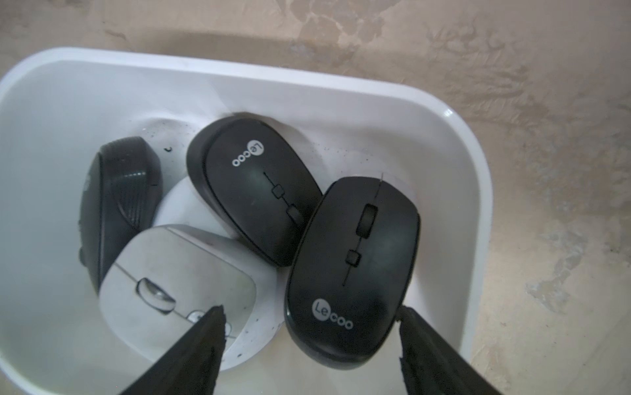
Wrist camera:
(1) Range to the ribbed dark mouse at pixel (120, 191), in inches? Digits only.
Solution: 5.1
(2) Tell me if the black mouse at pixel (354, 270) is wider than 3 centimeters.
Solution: yes
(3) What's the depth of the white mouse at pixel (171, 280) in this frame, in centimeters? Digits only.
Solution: 11.5
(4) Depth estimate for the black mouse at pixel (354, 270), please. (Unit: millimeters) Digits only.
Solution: 109
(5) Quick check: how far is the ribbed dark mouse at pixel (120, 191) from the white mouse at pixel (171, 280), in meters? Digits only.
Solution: 0.060
